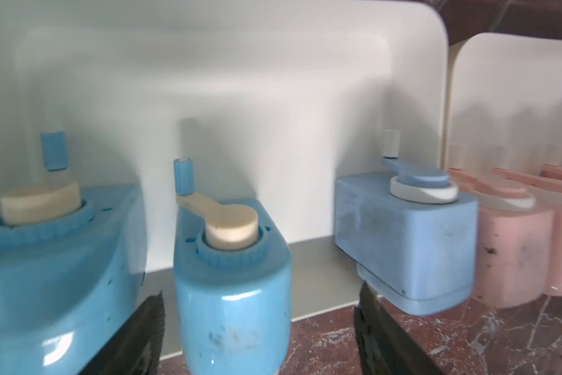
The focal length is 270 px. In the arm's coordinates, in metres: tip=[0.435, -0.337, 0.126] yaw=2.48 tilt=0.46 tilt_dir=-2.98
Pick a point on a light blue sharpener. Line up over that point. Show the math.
Light blue sharpener: pixel (233, 286)
Where the gripper would land: (243, 273)
Gap right in the image ≈ -0.005 m
Gap up in the image ≈ -0.004 m
Image right, in the arm's axes = (cos(yaw), sin(yaw)) = (cos(2.48), sin(2.48)) = (-0.789, 0.614)
Image up, in the arm's axes = (-sin(yaw), cos(yaw)) = (-0.614, -0.789)
Move = gap right · image right + gap up · image up = -0.005 · (-0.789, 0.614) + (-0.004) · (-0.614, -0.789) = (0.006, 0.000) m
Goal = tip + move = (0.435, -0.337) + (0.006, 0.000) = (0.441, -0.337) m
Distance to move = √(0.006² + 0.000²) = 0.006 m
Lined up before moving (within 0.02 m)? 0.006 < 0.02, so yes
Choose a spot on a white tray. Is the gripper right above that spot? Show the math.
White tray: pixel (260, 84)
Where the gripper would land: (243, 273)
Gap right in the image ≈ 0.035 m
Gap up in the image ≈ 0.080 m
Image right, in the arm's axes = (cos(yaw), sin(yaw)) = (cos(2.48), sin(2.48)) = (-0.789, 0.614)
Image up, in the arm's axes = (-sin(yaw), cos(yaw)) = (-0.614, -0.789)
Move = gap right · image right + gap up · image up = 0.035 · (-0.789, 0.614) + 0.080 · (-0.614, -0.789) = (-0.077, -0.042) m
Goal = tip + move = (0.435, -0.337) + (-0.077, -0.042) = (0.358, -0.379) m
Distance to move = √((-0.077)² + (-0.042)²) = 0.088 m
Lined up (within 0.02 m)? 0.088 ≥ 0.02, so no
